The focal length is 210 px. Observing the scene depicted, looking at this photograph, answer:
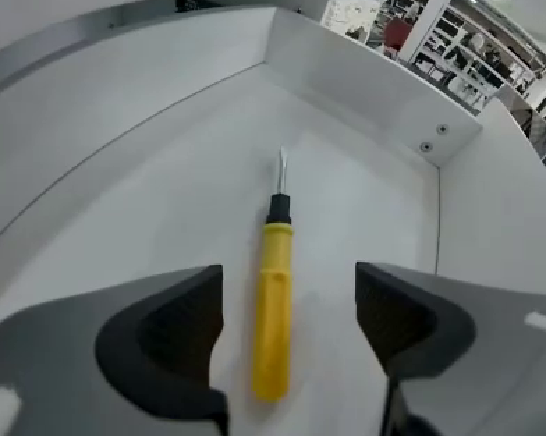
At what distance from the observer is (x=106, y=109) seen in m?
0.125

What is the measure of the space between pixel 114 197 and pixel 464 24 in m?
4.972

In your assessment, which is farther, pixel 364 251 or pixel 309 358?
pixel 364 251

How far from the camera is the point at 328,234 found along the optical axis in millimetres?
160

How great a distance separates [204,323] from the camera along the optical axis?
8.3cm

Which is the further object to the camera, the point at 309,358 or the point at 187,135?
the point at 187,135

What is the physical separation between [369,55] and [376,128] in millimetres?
91

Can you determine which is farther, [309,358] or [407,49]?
[407,49]

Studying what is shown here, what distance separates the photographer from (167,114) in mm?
172

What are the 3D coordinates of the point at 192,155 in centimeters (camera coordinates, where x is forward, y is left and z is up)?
(16.2, 6.7, 4.9)

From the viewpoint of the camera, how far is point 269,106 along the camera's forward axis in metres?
0.204

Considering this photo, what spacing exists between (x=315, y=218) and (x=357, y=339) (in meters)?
0.092

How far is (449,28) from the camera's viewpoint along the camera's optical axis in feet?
6.467

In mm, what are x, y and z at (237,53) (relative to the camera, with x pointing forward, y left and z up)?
(191, 45, 184)

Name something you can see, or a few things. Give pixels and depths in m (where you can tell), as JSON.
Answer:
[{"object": "yellow-handled screwdriver", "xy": [269, 301]}, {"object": "open white drawer", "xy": [121, 231], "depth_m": 0.130}]

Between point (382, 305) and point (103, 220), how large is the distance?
6.58 inches

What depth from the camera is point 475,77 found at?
7.429 feet

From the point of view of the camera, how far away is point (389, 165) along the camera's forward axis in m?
0.204
